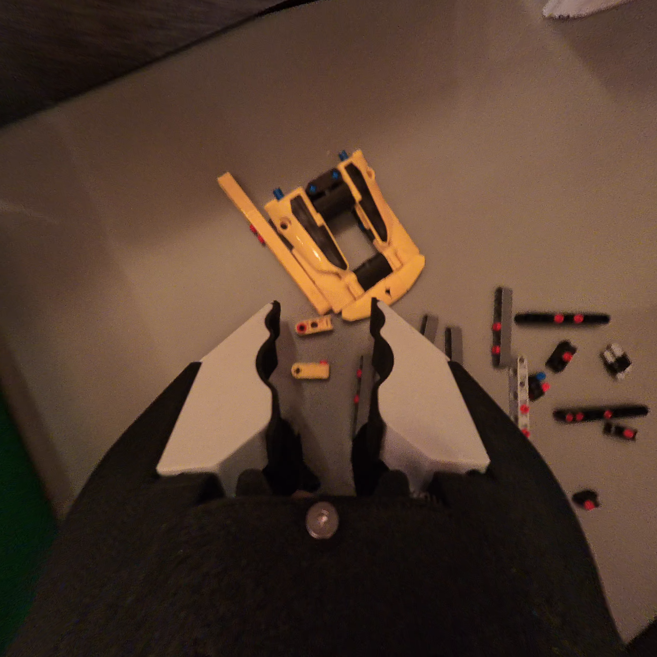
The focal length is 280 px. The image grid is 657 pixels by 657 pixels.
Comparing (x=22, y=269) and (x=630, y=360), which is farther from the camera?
(x=630, y=360)

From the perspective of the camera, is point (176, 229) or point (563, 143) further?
point (563, 143)

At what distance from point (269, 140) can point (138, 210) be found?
9.2 centimetres

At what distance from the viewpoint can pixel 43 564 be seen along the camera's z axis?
0.425 ft

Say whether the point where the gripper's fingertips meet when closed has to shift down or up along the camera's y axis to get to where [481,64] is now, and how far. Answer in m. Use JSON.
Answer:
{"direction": "up", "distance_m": 0.182}

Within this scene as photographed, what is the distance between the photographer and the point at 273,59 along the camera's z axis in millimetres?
181

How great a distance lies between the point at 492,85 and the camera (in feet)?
0.672

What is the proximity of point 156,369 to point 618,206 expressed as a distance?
13.94 inches

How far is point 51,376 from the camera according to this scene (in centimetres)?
15.1

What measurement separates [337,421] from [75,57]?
246 millimetres

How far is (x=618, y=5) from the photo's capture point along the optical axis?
0.743 feet

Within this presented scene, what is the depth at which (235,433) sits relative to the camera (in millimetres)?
69

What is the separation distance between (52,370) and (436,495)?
0.198m

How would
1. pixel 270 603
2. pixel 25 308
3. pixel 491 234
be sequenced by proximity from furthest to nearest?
pixel 491 234, pixel 25 308, pixel 270 603

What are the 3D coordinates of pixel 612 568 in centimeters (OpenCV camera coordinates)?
(20.5, 17.4, 20.0)

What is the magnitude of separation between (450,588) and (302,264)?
155 mm

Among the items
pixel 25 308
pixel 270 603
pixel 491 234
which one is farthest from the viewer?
pixel 491 234

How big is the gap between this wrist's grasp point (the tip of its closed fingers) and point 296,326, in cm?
2.7

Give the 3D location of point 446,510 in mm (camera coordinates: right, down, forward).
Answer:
(22, 34, 51)

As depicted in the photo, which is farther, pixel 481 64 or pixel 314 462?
pixel 481 64

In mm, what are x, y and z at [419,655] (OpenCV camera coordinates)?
(12, 43, 37)

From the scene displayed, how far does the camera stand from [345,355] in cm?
17.8

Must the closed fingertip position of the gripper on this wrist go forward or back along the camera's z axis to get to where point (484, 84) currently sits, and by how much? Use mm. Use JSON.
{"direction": "forward", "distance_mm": 51}

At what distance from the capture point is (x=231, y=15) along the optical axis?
0.169 m

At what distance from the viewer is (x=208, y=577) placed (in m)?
0.043

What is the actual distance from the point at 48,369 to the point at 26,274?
0.053 m

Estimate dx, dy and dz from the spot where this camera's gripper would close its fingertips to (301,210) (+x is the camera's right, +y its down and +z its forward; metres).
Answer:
(-0.016, -0.054, 0.008)
